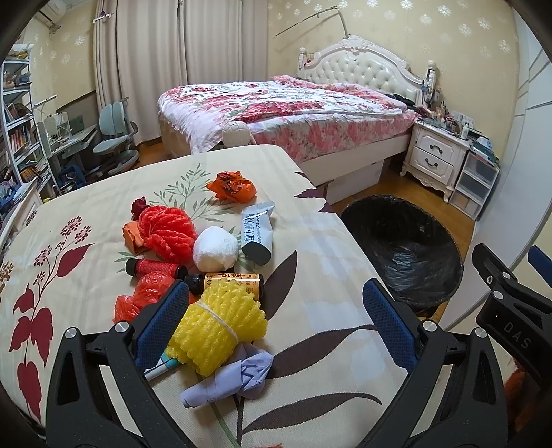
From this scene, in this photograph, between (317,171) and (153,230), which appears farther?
(317,171)

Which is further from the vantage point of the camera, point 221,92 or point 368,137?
point 221,92

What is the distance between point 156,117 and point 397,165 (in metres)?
2.90

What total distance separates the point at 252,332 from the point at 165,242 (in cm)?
11.8

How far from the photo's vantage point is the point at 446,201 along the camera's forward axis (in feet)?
4.58

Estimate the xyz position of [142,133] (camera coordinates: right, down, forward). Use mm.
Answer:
(-1782, -1186, 2231)

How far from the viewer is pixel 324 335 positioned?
15.8cm

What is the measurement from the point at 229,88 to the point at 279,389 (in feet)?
7.58

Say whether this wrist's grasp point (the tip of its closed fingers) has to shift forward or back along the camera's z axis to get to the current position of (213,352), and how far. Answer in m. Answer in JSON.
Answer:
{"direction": "back", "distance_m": 0.019}

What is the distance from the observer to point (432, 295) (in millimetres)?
271

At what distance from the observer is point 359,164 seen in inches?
47.34

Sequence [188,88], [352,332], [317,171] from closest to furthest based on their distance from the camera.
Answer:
1. [352,332]
2. [317,171]
3. [188,88]

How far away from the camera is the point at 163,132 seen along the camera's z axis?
1.85m

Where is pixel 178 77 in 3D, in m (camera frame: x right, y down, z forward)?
(-1.272, -1.870, 2.058)

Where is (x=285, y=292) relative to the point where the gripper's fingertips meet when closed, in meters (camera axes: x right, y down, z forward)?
(0.008, 0.030, 0.059)

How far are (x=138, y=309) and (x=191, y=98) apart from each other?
1594 millimetres

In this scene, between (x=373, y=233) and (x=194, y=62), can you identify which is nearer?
(x=373, y=233)

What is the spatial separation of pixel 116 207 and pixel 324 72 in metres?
2.81

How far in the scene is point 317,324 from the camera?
0.17 metres

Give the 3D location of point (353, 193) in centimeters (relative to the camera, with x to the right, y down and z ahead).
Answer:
(54.1, -20.8, 142.4)

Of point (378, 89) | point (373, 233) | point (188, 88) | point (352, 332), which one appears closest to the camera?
point (352, 332)

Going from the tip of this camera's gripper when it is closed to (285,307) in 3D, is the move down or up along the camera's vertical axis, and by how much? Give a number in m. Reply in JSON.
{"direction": "down", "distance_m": 0.040}

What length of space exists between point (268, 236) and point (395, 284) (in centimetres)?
29.6

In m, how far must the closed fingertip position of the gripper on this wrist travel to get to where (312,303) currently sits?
0.07

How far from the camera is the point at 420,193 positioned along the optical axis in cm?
149.5

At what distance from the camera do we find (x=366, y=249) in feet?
1.39

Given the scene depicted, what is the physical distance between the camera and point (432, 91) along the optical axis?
130.5 cm
